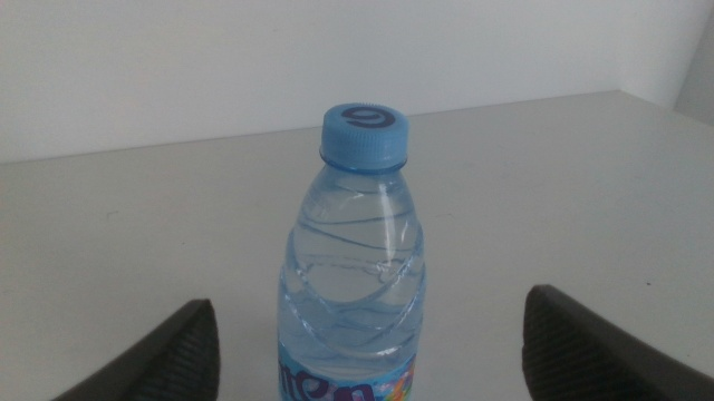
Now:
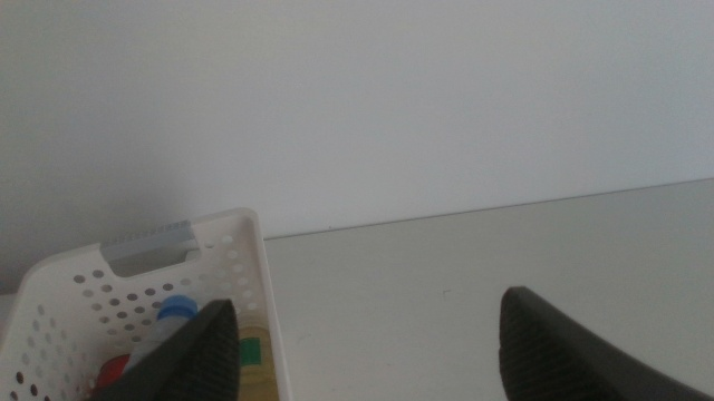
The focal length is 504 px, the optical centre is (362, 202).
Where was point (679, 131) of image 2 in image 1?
[381, 66]
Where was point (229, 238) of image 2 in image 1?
out of view
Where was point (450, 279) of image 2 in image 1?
[139, 199]
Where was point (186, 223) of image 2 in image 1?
out of view
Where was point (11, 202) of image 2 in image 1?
out of view
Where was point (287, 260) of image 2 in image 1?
out of view
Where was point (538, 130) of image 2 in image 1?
[243, 47]
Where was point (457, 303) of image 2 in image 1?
[143, 218]
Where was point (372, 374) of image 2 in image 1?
[1, 295]
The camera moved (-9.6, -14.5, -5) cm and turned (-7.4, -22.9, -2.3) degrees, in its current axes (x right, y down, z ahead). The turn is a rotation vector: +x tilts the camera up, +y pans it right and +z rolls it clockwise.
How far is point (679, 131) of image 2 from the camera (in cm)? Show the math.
Same point in image 1: (381, 66)
Lens distortion: small
With the camera's turn undone = (381, 66) rotated by (7.4, 22.9, 2.3) degrees = (613, -21)
Shift in y = -21 - 131 = -152 px
Pixels from centre = -21 - 202 = -223 px
Depth = (focal length * move down - pixels from centre * move ahead) / shift = (504 * (-14.5) - (-223) * (-5)) / (-152) = (-7308 - 1115) / (-152) = -8423 / (-152) = 55.4 cm
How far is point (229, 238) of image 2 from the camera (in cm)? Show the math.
Same point in image 1: out of view, so can't triangulate
Estimated depth ~ 43.2 cm
